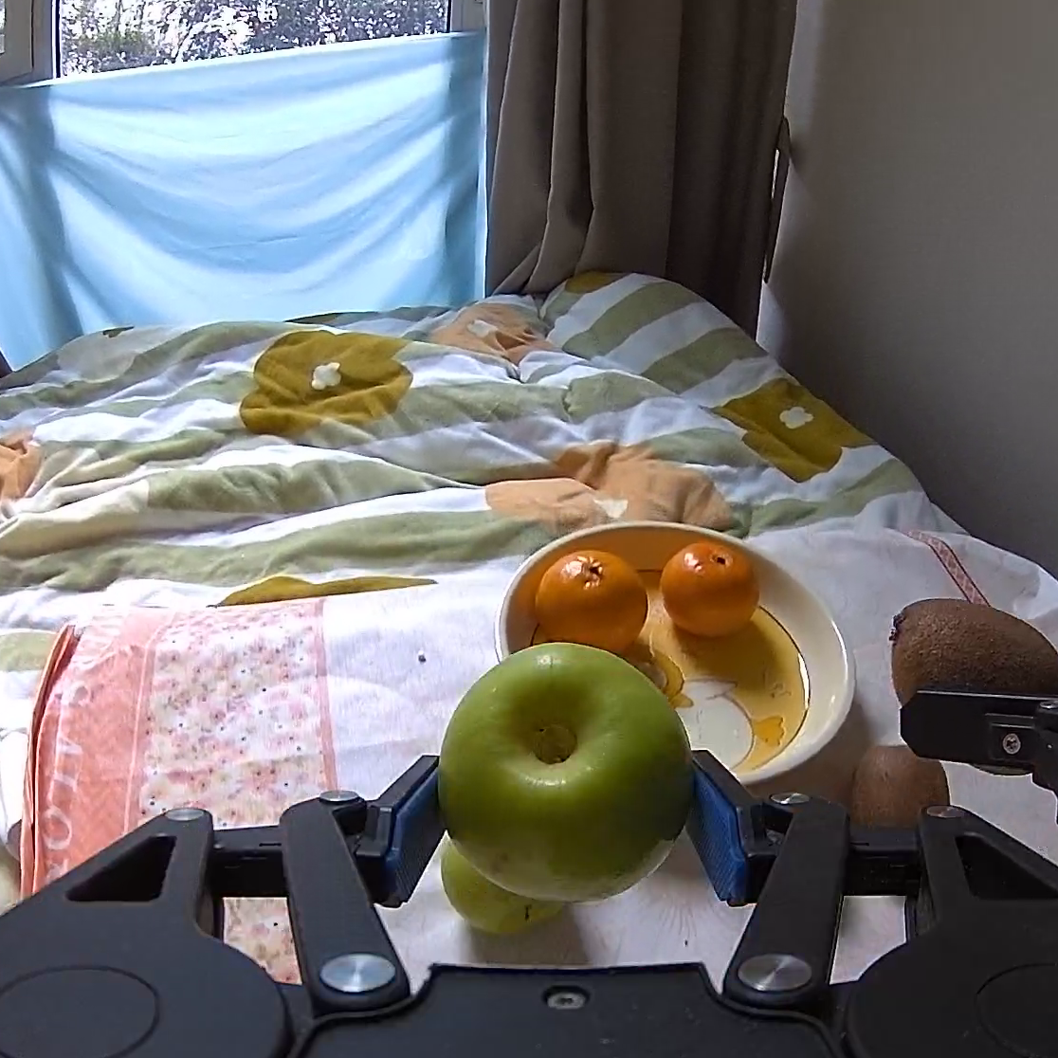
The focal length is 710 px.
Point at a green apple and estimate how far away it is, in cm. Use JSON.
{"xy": [564, 754], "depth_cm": 12.8}
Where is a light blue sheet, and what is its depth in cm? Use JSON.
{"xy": [284, 185], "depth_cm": 121.9}
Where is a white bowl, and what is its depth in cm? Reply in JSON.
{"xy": [637, 539], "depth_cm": 45.8}
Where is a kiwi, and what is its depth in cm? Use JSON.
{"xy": [948, 642], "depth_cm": 17.7}
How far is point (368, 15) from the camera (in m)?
1.027
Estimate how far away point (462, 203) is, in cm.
137.1
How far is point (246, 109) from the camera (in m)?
1.075
